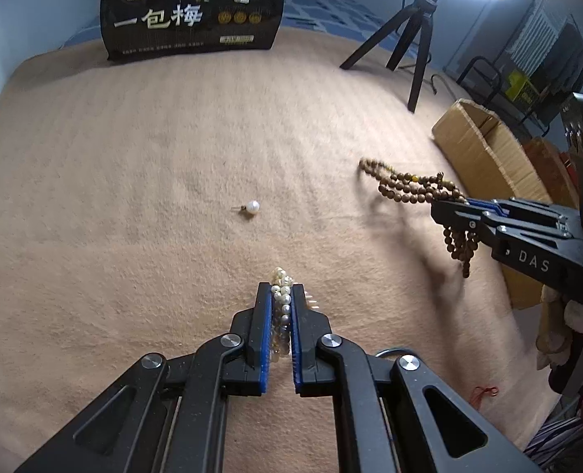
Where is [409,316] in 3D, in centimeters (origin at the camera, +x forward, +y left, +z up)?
(16.7, -8.7, -5.9)

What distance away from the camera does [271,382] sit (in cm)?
12.9

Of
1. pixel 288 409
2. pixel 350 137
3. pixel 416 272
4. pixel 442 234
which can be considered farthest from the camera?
pixel 350 137

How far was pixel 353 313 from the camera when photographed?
0.521 feet

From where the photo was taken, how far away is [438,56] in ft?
4.51

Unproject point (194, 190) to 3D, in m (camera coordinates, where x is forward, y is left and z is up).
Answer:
(0.168, 0.068, 0.032)

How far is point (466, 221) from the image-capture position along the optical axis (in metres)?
0.15

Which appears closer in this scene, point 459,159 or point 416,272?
point 416,272

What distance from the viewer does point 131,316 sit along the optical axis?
0.405 ft

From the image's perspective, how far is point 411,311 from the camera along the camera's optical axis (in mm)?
169

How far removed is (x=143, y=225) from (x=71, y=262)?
62 mm

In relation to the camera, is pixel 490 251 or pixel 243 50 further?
pixel 243 50

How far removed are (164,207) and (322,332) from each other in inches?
5.19

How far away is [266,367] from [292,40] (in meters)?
0.43

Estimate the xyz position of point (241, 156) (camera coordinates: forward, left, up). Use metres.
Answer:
(0.190, 0.039, 0.063)

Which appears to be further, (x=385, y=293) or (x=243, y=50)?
(x=243, y=50)

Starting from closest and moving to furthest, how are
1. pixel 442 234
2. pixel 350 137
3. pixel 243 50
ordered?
pixel 442 234, pixel 350 137, pixel 243 50

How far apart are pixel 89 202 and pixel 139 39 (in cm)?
22.7

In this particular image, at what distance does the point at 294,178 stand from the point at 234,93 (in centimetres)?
12.1

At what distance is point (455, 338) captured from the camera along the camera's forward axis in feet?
0.55

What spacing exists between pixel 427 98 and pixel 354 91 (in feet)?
0.57

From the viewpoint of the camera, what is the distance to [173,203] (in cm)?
16.0

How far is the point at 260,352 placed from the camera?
0.242 feet
